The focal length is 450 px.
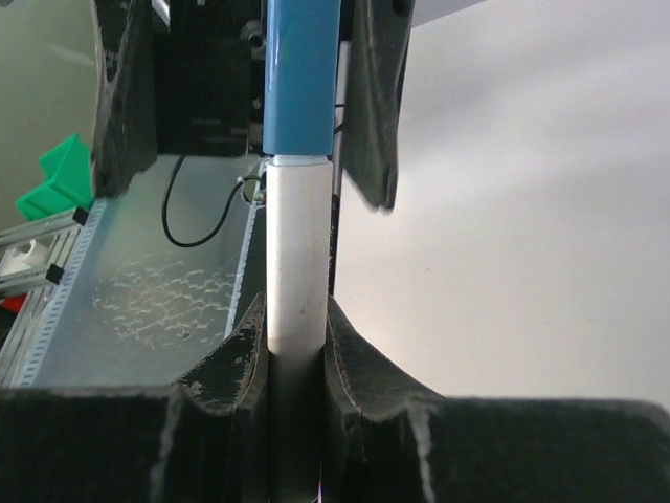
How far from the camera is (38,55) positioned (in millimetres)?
1586

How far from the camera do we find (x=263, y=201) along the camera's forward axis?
0.60 meters

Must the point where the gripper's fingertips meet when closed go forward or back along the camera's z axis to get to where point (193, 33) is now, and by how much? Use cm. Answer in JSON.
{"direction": "forward", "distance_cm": 3.3}

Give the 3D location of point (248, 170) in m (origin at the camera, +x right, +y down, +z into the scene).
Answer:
(-0.130, -0.121, 0.666)

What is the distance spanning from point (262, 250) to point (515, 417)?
21.12 inches

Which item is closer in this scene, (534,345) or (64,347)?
(534,345)

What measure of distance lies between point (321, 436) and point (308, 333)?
1.00 inches

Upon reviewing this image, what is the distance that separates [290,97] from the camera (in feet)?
0.26

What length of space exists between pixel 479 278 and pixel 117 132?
1.202 ft

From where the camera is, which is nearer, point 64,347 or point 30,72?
point 64,347

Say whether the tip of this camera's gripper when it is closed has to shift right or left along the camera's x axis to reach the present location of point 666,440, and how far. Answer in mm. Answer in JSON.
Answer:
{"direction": "right", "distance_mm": 37}

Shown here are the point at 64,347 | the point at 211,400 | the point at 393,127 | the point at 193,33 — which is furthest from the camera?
the point at 64,347

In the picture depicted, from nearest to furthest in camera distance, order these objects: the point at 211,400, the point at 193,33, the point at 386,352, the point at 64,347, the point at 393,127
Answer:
1. the point at 211,400
2. the point at 393,127
3. the point at 193,33
4. the point at 386,352
5. the point at 64,347

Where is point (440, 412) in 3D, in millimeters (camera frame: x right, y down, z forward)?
(8, 12, 35)

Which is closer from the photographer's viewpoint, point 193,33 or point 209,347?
point 193,33

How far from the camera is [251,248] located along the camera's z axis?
57.1 cm

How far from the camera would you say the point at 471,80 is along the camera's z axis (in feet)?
1.89

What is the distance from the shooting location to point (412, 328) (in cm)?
43.1

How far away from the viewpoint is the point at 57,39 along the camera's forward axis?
5.224 feet

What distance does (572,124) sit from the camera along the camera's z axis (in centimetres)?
48.2

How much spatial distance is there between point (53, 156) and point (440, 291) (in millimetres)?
789

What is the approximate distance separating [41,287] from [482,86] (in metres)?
0.75

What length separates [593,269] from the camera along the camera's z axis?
394 mm

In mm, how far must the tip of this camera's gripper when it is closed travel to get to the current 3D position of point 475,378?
282

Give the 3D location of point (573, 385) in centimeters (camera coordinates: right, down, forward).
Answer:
(18.0, 10.2, 35.4)

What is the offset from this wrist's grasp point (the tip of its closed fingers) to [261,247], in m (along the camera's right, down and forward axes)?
(-0.081, -0.021, 0.416)

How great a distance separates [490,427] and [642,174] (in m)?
0.48
